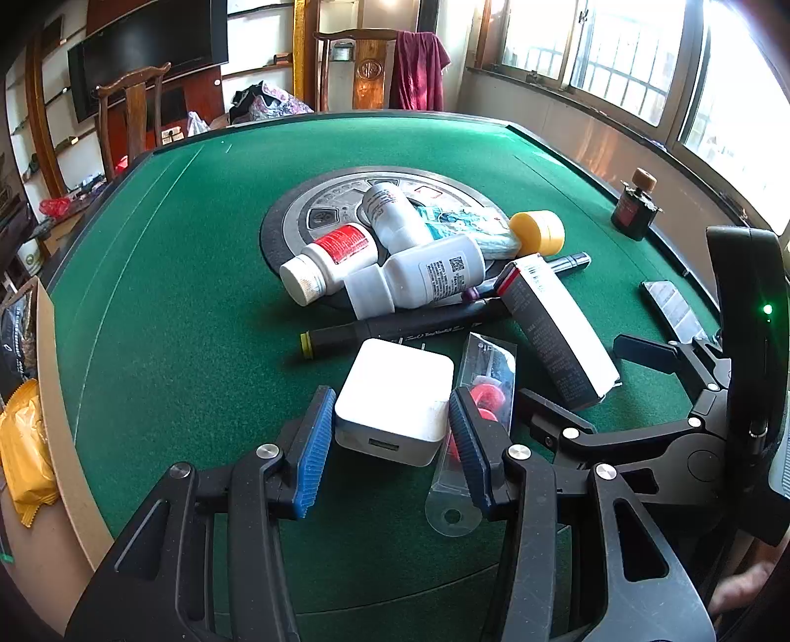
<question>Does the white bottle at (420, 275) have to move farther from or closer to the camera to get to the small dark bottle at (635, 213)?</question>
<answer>Farther.</answer>
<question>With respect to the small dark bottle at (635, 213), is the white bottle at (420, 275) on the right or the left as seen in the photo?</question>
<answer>Left.</answer>
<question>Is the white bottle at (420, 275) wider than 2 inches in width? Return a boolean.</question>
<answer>False</answer>
